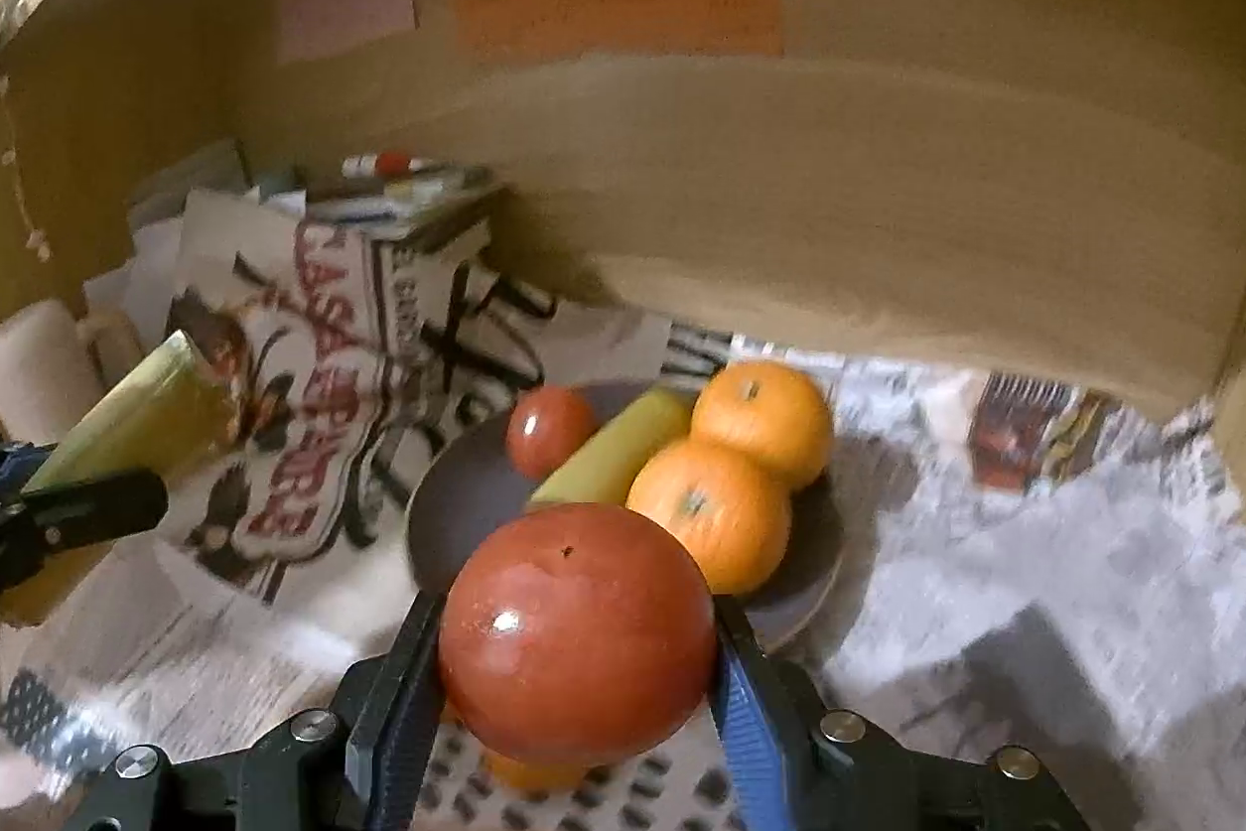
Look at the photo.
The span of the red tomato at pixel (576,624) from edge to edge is 0.05 m.
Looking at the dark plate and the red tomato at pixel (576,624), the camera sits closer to the red tomato.
